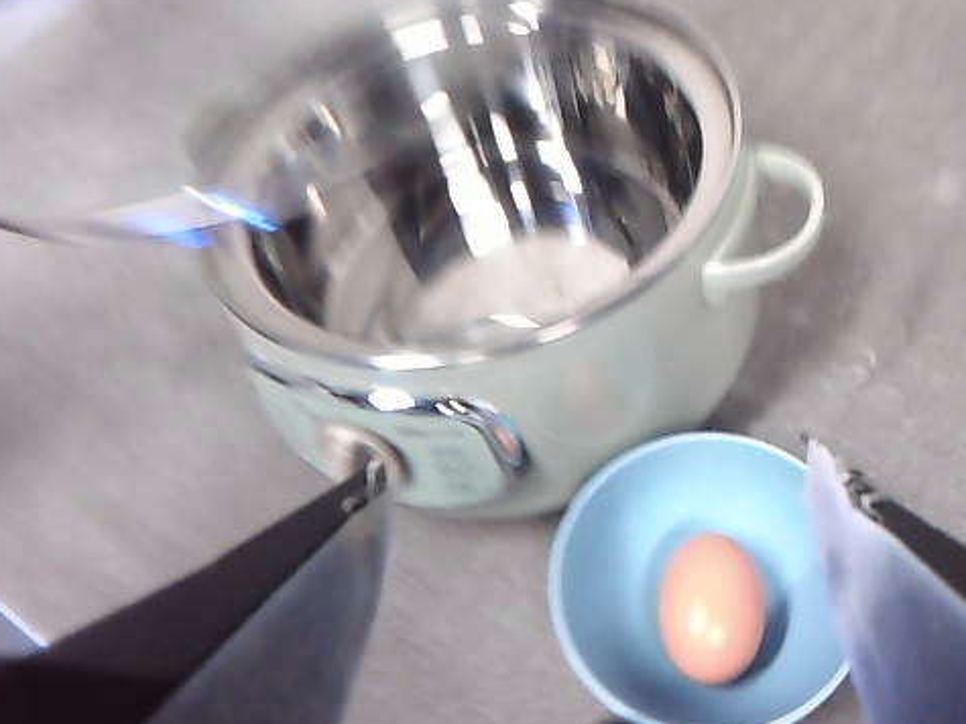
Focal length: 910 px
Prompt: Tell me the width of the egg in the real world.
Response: 43 mm

